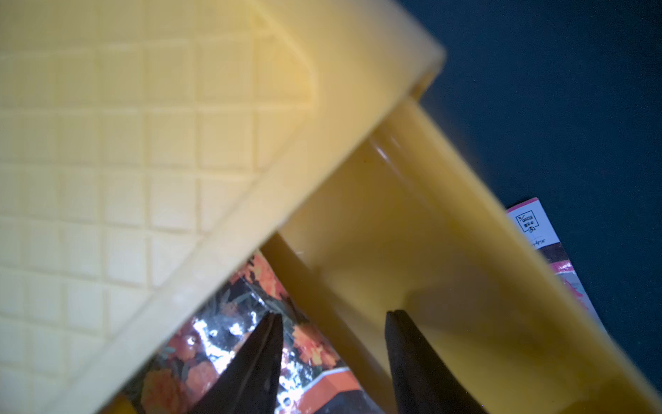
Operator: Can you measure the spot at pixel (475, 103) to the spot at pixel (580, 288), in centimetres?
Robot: About 18.7 cm apart.
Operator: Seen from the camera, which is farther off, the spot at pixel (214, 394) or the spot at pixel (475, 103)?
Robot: the spot at pixel (475, 103)
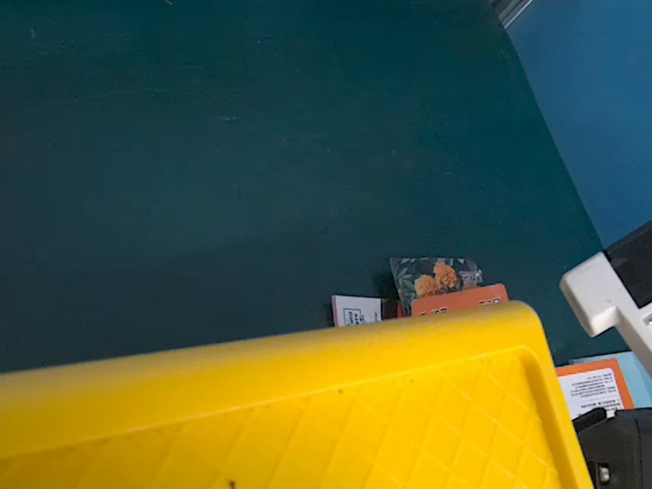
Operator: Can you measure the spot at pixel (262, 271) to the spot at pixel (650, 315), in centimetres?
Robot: About 22.1 cm apart.
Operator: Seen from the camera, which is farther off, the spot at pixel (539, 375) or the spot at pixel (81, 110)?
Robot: the spot at pixel (81, 110)
